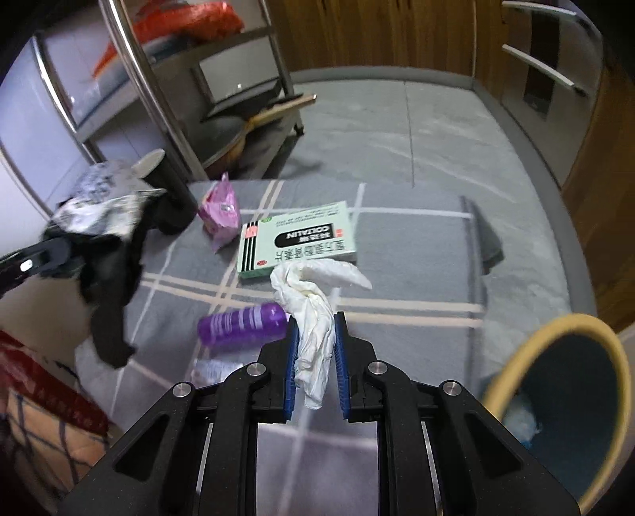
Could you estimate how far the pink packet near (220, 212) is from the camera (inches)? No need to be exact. The depth is 11 in.
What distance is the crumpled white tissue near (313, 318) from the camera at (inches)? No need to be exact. 4 in.
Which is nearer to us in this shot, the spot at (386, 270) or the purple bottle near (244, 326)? The purple bottle near (244, 326), I think.
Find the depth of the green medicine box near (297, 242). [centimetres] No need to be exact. About 25 cm.
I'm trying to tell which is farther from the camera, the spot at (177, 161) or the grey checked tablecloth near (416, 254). The spot at (177, 161) is deeper.
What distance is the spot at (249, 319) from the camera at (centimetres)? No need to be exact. 20 cm from the camera.
